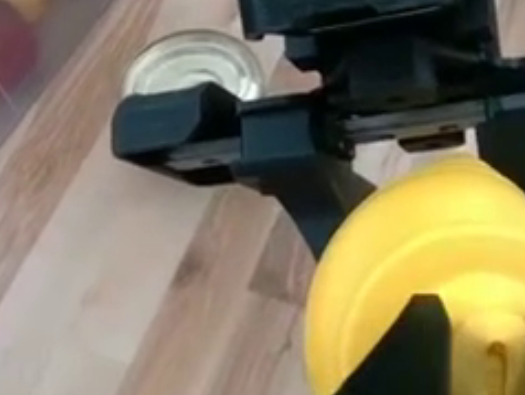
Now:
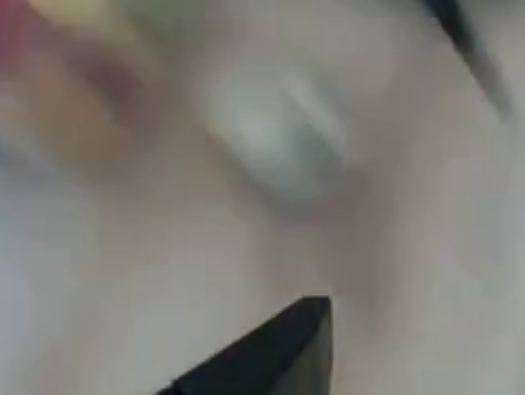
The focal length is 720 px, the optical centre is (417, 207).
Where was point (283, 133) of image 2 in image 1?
hidden
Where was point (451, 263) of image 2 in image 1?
hidden
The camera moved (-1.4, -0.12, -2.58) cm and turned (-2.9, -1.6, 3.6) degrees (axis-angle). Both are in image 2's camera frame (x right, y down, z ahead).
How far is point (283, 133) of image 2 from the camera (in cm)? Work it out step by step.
Match in image 1: hidden, so can't triangulate
Depth by eye ≈ 48.5 cm
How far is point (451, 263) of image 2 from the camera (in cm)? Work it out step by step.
Match in image 1: hidden, so can't triangulate
Depth by eye ≈ 44.0 cm
